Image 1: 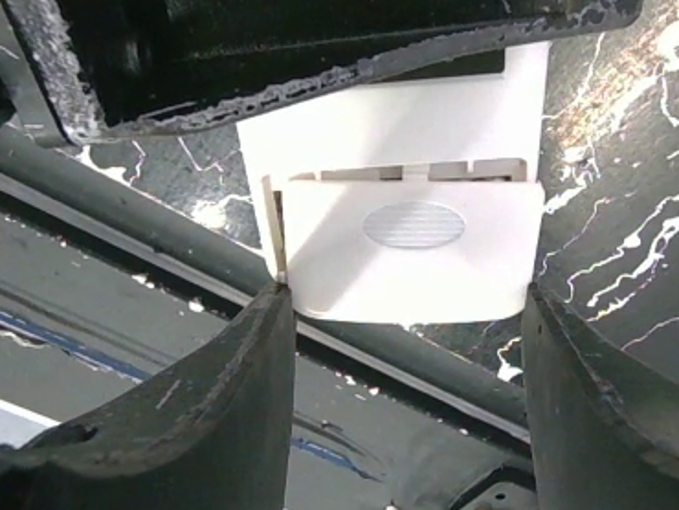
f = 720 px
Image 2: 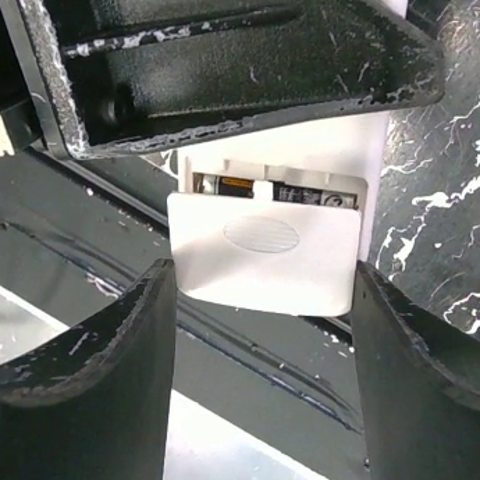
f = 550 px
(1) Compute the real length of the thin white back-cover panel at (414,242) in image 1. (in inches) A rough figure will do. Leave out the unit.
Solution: 2
